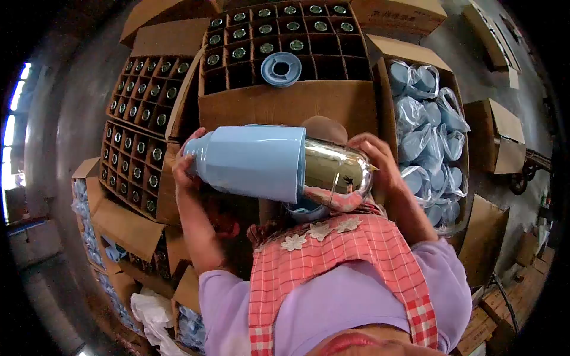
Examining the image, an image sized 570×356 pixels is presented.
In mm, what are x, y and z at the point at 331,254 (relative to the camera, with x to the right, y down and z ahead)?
(71, 108, 243)

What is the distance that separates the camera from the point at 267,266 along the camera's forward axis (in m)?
0.256

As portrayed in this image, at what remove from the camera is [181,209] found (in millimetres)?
350

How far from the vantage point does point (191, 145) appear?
1.065ft

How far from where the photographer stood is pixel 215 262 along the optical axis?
1.128 ft

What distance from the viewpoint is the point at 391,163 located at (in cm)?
28.3

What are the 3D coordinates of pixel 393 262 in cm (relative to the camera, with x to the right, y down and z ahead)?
(14.3, 10.6, 18.7)

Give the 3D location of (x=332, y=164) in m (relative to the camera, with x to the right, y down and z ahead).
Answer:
(0.072, -0.021, 0.256)

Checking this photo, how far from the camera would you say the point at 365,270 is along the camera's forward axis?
0.200 metres

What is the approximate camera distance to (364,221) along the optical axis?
0.270m

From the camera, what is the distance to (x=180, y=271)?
2.324ft

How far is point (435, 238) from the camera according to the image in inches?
10.16

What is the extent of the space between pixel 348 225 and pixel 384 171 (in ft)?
0.355

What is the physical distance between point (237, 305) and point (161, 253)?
0.714 metres
